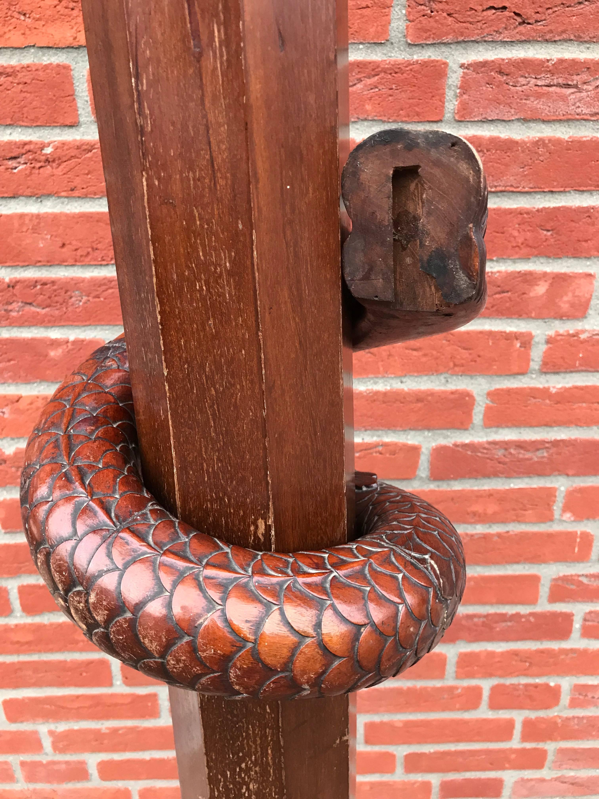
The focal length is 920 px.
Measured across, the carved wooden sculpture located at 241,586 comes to 28.6 centimetres.
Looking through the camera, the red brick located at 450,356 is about 95.7 centimetres away.
